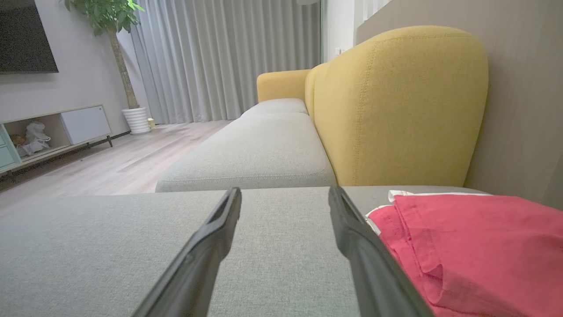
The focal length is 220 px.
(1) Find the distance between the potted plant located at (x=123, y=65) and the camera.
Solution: 2.955 m
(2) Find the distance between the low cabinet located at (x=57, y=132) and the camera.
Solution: 2.010 m
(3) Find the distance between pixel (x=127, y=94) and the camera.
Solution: 3.058 m
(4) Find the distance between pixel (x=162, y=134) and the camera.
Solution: 3.021 m
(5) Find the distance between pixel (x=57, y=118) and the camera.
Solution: 1.961 m
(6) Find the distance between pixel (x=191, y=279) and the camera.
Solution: 0.064 m
